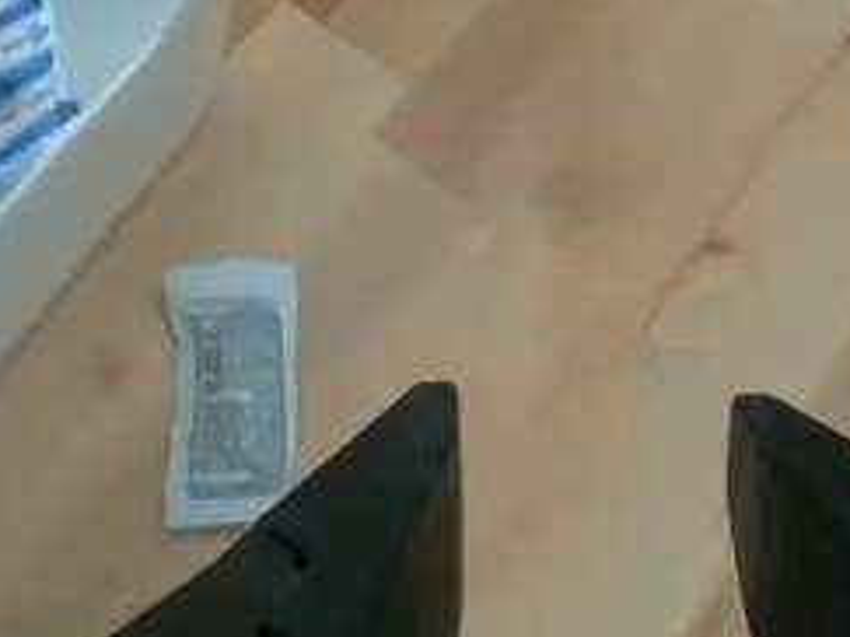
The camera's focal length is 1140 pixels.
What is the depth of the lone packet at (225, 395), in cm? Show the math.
Real span ≈ 2.8 cm
Edges: (176, 395), (299, 395)
Span in pixels = 299 − 176 = 123 px
Distance = focal length × real span ÷ span in pixels = 1140 × 2.8 ÷ 123 = 26.0 cm
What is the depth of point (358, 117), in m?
0.303
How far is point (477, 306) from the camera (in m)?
0.286
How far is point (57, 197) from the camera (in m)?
0.235
